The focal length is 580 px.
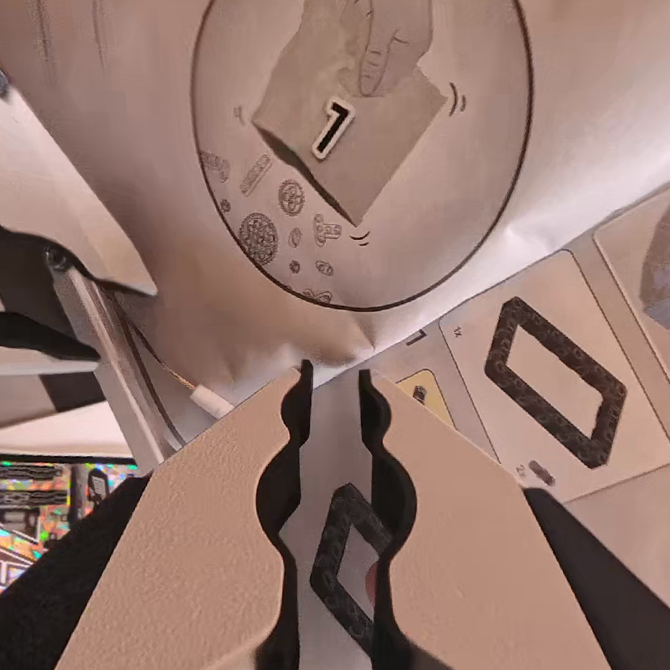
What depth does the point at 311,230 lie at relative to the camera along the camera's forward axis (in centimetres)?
14.8

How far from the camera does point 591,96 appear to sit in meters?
0.118

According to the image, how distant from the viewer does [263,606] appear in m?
0.069

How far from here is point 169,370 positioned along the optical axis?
0.174 metres

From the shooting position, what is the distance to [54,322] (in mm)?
354

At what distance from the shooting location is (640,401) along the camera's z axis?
13.0 cm

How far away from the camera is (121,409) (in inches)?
7.15

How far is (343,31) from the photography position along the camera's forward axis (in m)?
0.137

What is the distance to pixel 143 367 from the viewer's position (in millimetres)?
180
